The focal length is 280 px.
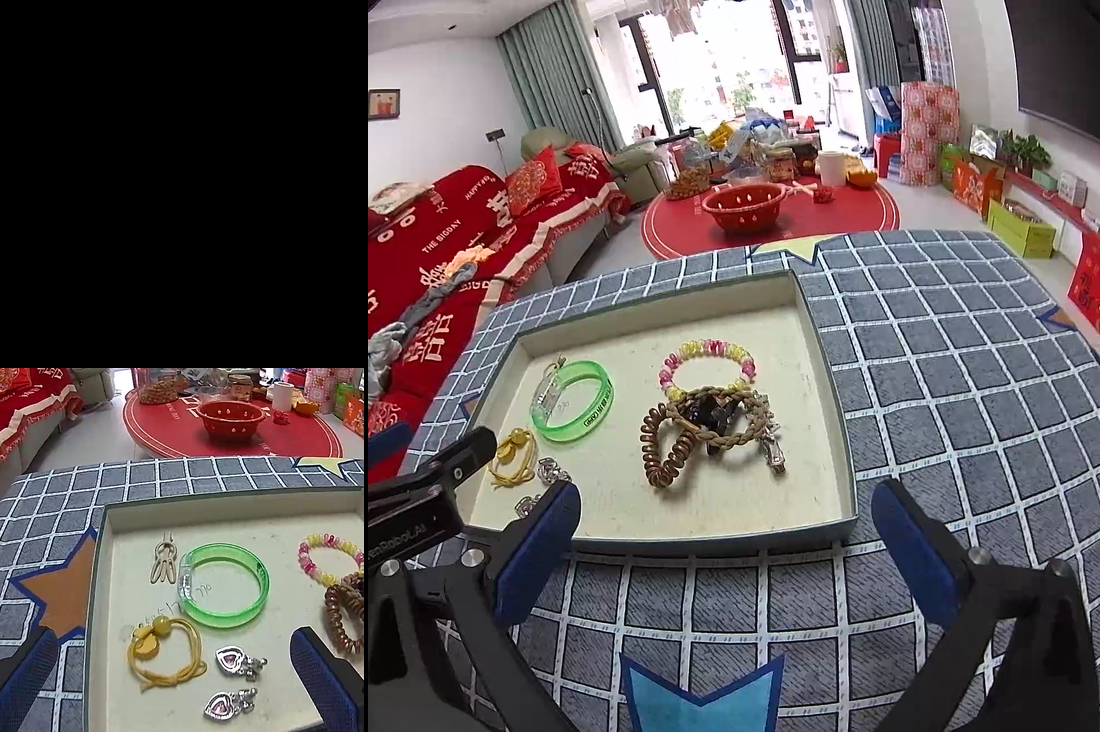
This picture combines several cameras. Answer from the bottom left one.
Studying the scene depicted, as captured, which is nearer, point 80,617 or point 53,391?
point 80,617

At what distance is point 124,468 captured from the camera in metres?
0.367

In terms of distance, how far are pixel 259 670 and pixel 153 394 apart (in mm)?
979

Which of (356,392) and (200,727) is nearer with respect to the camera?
(200,727)

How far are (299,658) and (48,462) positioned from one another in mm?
1797

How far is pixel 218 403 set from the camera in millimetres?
713

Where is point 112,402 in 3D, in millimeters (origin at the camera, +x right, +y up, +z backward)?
(-661, 1414, -2367)

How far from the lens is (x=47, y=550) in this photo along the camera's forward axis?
0.871 feet

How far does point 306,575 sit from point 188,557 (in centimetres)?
10.4

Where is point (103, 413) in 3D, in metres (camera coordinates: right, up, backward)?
(-0.653, 1.147, -2.111)

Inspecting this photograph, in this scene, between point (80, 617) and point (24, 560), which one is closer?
point (80, 617)

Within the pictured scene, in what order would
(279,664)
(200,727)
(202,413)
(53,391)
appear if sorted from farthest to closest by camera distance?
(53,391) > (202,413) > (279,664) > (200,727)

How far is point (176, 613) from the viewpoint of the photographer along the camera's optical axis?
20.8 centimetres

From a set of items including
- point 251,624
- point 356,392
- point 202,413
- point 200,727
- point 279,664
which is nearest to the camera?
point 200,727

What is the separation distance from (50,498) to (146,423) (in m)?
0.557

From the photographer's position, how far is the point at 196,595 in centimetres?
21.9

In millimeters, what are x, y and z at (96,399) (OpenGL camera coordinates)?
(-701, 1249, -2018)

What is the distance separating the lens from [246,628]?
196 mm

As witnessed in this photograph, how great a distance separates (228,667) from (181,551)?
0.113 meters

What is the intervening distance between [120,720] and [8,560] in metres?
0.203

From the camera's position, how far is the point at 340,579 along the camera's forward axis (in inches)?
8.46

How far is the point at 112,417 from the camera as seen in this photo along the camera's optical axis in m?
2.016

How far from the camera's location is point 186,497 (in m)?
0.259
